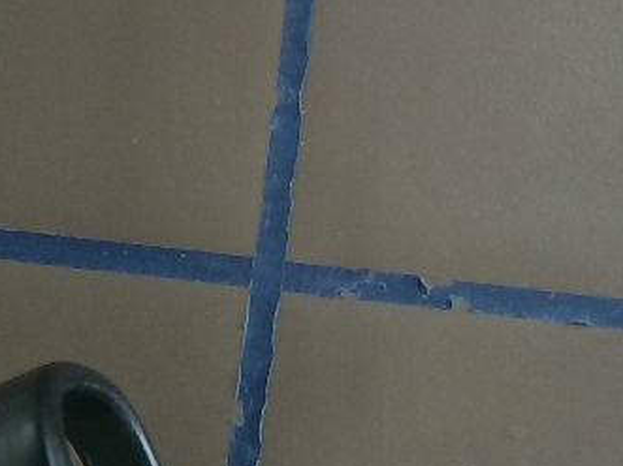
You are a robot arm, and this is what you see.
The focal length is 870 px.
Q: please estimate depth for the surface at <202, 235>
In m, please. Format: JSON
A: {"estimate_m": 0.281}
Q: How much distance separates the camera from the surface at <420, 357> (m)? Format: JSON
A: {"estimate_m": 0.270}
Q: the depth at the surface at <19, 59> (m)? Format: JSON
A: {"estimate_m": 0.297}
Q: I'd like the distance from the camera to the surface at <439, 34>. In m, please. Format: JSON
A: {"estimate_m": 0.299}
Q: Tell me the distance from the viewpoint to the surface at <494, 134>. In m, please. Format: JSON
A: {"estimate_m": 0.290}
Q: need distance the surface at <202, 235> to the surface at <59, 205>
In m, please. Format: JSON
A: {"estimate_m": 0.047}
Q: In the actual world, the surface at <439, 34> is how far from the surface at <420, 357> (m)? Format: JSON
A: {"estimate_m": 0.111}
